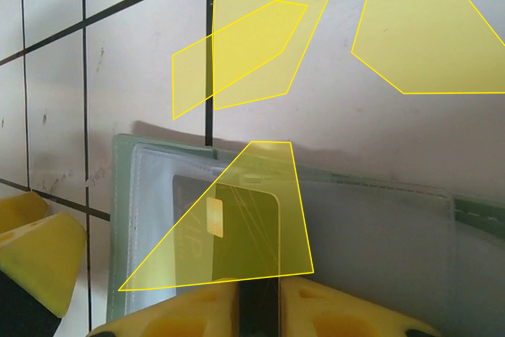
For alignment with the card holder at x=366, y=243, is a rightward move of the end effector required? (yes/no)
Yes
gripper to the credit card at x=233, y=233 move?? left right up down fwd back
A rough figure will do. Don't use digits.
One centimetre left, then one centimetre up, then two centimetres forward
